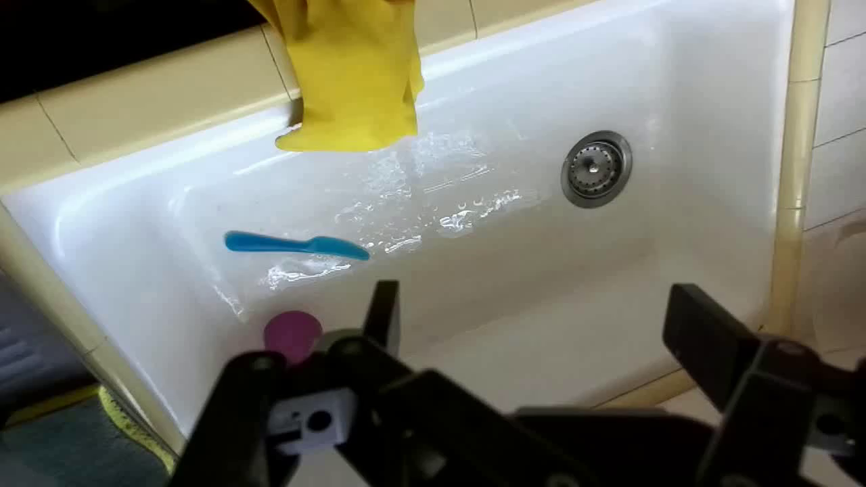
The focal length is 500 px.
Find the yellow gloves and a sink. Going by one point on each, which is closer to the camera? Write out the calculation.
Yellow gloves: pixel (354, 82), depth ≈ 36.2 cm
Sink: pixel (514, 304), depth ≈ 74.8 cm
Comparison: 36.2 < 74.8
Closer to the camera: yellow gloves
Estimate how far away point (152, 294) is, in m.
0.515
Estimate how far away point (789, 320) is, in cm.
66.4
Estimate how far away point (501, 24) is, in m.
0.389
